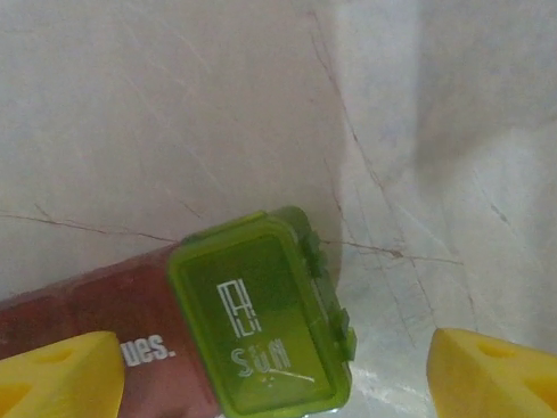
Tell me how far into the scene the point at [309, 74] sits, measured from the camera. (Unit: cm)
10.1
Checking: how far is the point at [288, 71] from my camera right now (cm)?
10.2
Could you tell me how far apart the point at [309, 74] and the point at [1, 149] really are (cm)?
9.3
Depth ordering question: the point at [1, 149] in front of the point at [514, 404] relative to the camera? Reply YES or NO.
NO.
